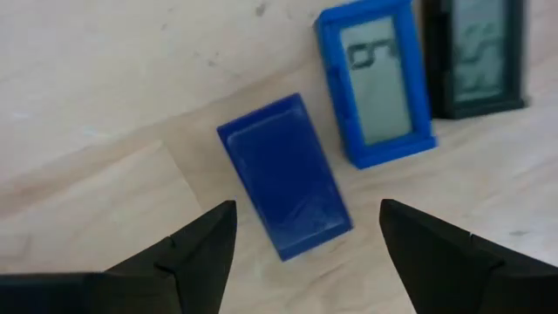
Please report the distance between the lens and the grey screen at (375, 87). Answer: 0.121 metres
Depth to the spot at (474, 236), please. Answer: 0.073 metres
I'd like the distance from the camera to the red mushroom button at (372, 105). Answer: not in view
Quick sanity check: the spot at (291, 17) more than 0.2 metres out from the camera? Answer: no
